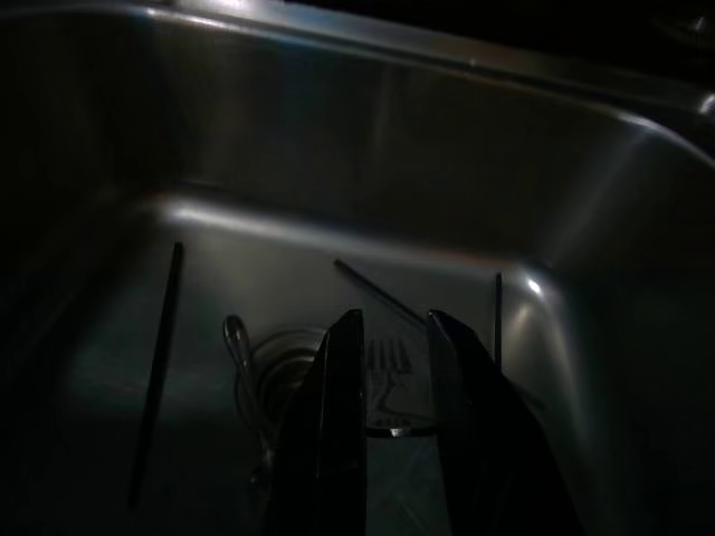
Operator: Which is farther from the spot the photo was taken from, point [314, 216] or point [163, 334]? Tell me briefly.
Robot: The farther one is point [314, 216].
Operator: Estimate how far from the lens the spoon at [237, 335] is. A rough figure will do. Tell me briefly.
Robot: 37 cm.
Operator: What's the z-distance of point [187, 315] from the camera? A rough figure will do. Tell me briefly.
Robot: Depth: 37 cm.
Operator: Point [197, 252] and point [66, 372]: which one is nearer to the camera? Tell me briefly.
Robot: Looks like point [66, 372].
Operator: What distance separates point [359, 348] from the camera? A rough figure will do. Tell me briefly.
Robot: I'd say 9 cm.
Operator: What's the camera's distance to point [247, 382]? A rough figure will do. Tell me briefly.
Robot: Maybe 34 cm.
